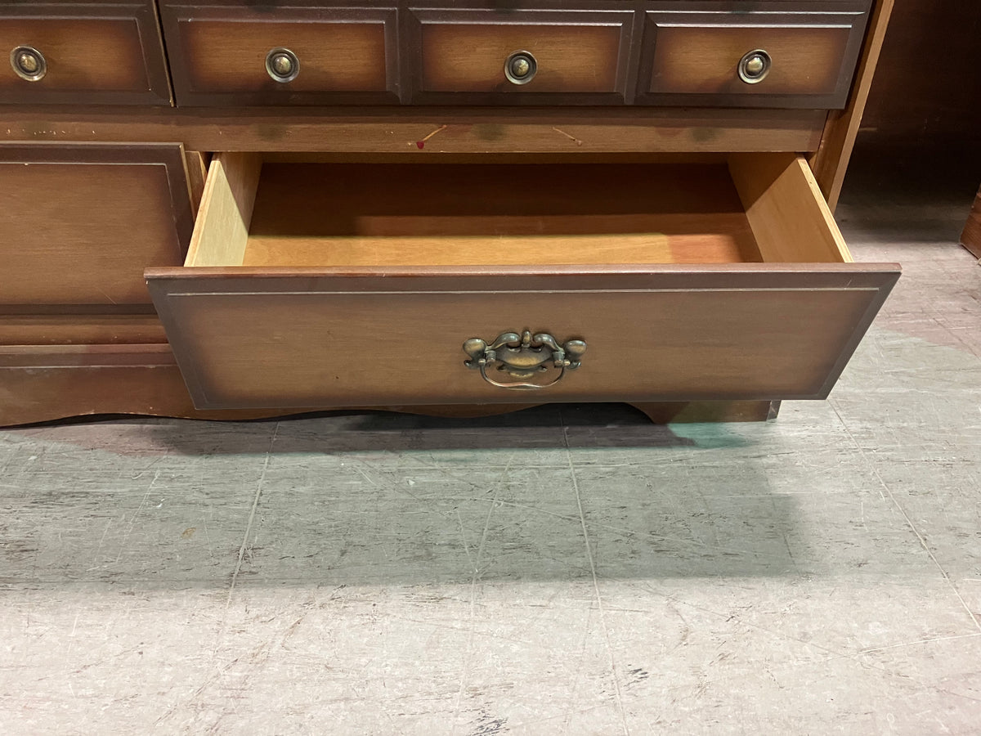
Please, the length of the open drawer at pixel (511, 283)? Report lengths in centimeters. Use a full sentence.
Based on the photo, the length of the open drawer at pixel (511, 283) is estimated at 70.0 cm.

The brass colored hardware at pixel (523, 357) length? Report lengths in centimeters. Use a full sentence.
The estimate for the length of the brass colored hardware at pixel (523, 357) is 10.9 cm.

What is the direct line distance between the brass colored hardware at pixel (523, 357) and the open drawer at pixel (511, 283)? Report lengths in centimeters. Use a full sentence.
The distance separating the brass colored hardware at pixel (523, 357) and the open drawer at pixel (511, 283) is roughly 9.1 cm.

